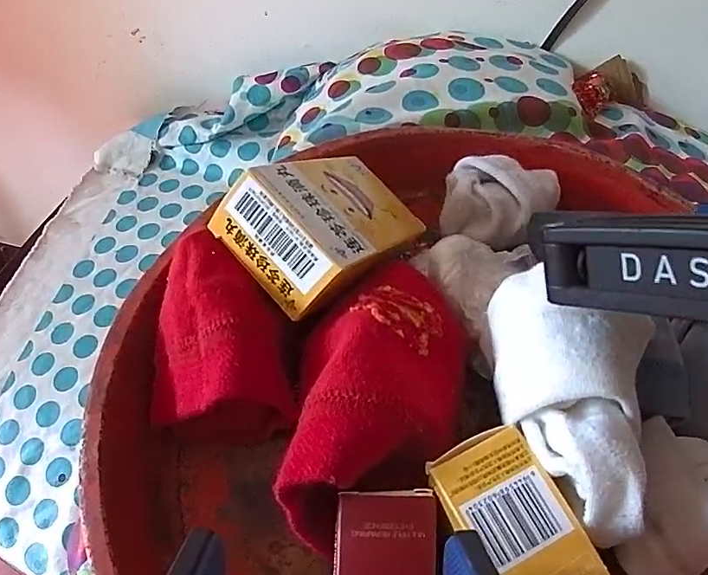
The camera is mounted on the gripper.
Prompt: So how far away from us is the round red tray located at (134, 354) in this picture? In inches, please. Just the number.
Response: 7.2

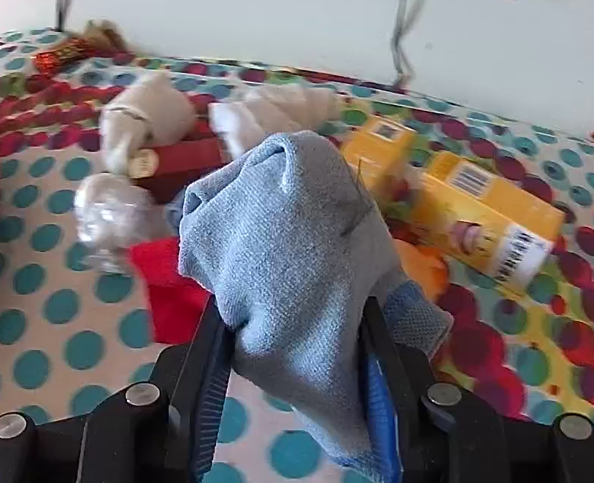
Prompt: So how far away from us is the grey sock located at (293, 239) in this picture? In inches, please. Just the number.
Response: 3.8

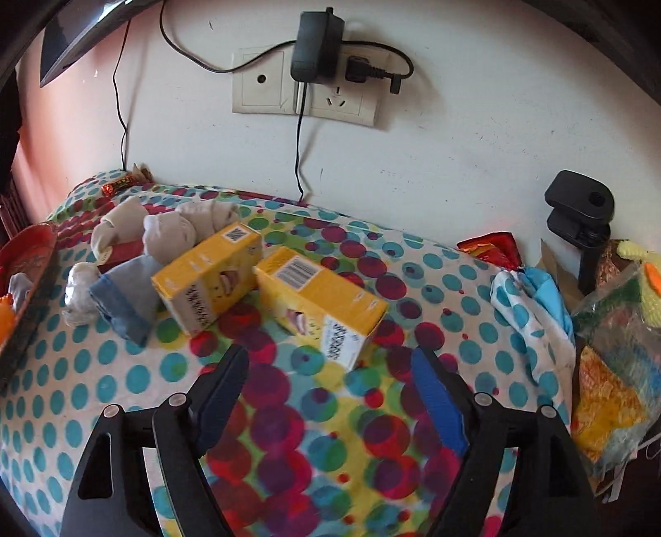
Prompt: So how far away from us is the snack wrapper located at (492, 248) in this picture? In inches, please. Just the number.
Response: 9.9

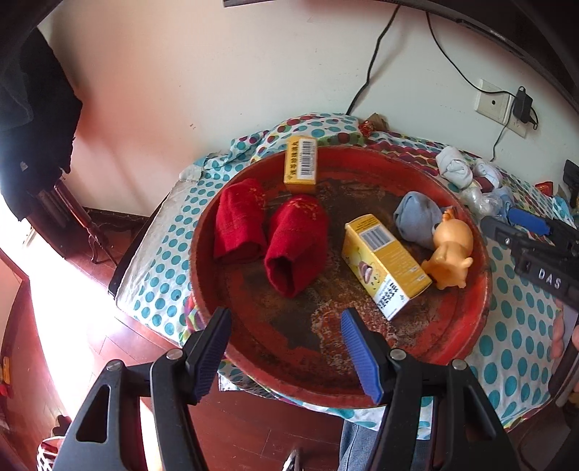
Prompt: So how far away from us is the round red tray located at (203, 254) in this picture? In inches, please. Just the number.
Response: 8.2

